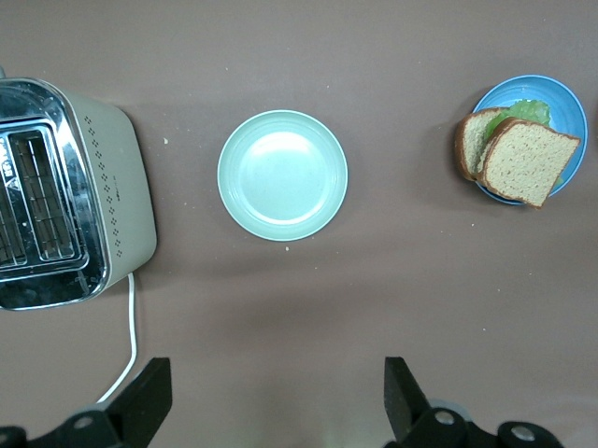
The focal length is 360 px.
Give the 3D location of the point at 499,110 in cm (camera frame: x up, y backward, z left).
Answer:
(17.6, -53.9, -29.6)

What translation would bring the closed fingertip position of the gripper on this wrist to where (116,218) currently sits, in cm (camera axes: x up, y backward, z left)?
(7.3, -27.2, 21.4)

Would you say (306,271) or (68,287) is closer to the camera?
(68,287)

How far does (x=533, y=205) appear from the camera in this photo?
0.55 meters

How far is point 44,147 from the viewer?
40.4cm

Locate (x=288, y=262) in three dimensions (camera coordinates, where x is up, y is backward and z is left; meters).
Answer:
(-0.058, -0.601, 0.023)

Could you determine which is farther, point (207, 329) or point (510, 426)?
point (207, 329)

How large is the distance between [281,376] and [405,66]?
55.4 centimetres

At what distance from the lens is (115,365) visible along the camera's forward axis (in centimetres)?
61.4

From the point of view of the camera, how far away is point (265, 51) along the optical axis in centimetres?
54.3

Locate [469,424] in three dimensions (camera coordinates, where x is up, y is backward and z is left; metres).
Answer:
(-0.057, -0.104, -0.049)

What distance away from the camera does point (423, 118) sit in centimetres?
57.3

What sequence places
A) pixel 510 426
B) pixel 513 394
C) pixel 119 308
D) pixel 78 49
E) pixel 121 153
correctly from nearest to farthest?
pixel 510 426
pixel 121 153
pixel 78 49
pixel 119 308
pixel 513 394

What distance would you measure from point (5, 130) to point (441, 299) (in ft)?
2.12

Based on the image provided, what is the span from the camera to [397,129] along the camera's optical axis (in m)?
0.57

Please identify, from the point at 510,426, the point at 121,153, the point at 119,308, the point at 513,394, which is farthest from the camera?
the point at 513,394

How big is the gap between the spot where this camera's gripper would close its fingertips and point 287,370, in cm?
50.6

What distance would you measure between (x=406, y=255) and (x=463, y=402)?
307mm

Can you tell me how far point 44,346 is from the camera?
60.2 cm

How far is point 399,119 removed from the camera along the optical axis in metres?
0.57

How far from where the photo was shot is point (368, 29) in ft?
1.79

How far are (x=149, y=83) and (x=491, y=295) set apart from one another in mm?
660

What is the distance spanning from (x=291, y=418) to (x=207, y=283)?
0.29 m

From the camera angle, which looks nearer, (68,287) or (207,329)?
(68,287)

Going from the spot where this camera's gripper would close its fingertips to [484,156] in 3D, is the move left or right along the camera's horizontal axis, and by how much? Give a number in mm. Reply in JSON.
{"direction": "right", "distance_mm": 266}

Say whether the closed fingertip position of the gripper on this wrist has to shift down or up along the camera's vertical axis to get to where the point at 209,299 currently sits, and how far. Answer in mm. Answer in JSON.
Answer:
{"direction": "down", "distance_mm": 57}

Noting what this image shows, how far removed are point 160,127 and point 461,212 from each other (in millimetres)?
503
